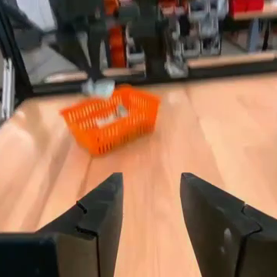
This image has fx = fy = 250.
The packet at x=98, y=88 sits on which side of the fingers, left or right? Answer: Left.
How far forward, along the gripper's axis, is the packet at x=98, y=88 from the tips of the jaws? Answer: About 31.0 centimeters.
